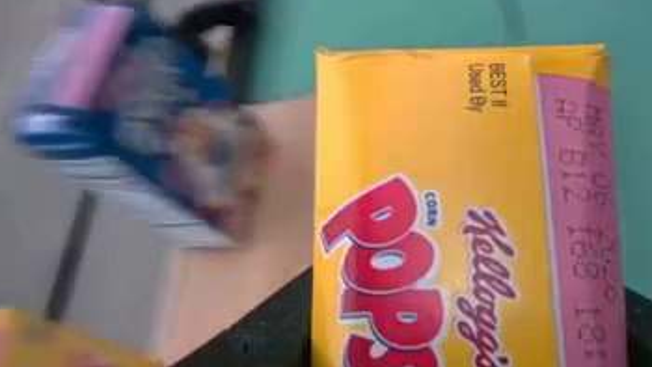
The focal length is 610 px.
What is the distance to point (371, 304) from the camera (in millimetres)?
70

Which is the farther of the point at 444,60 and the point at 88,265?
the point at 88,265

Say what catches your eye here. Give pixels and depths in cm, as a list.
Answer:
- yellow cereal box (444, 280): 6.8 cm

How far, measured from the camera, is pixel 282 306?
84 mm

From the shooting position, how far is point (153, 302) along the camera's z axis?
1530mm

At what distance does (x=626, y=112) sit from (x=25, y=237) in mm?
1866

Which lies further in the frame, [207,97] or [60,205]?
[60,205]

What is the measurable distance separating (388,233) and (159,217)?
254 millimetres

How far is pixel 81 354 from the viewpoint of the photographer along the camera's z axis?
0.771 feet

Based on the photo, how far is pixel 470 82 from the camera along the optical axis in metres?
0.076

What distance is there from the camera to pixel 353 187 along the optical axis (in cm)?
7.5

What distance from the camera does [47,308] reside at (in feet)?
5.515

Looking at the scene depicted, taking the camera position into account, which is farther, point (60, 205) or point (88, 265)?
point (60, 205)

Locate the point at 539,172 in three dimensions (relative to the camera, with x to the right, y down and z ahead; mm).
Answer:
(26, -1, 70)

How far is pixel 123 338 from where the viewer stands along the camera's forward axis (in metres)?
1.517

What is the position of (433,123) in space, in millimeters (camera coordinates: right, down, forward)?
(14, -7, 75)

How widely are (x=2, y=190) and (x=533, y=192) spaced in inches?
86.78

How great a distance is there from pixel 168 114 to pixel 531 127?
9.40 inches
